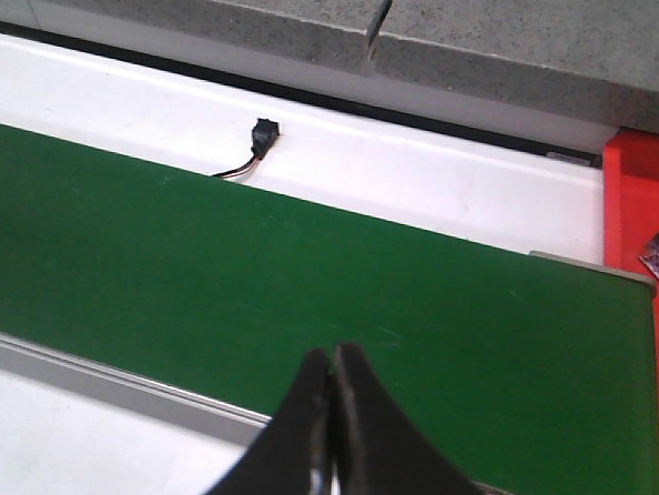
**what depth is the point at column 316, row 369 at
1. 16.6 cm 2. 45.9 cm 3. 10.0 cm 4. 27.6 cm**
3. 10.0 cm

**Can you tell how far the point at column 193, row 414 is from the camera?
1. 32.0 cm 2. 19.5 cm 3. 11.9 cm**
1. 32.0 cm

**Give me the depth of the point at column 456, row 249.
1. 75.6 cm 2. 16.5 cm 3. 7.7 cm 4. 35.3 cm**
4. 35.3 cm

